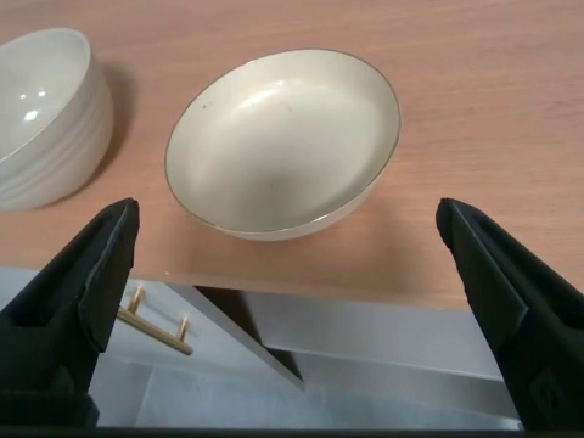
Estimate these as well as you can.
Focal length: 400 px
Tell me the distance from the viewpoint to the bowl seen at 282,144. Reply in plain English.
Measured from the camera, the bowl seen at 282,144 is 28.1 centimetres away.
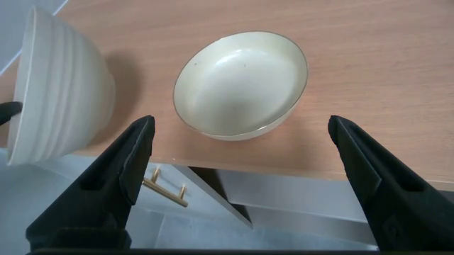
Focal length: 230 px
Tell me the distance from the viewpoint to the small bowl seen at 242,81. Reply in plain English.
Measured from the camera, the small bowl seen at 242,81 is 28.8 centimetres away.
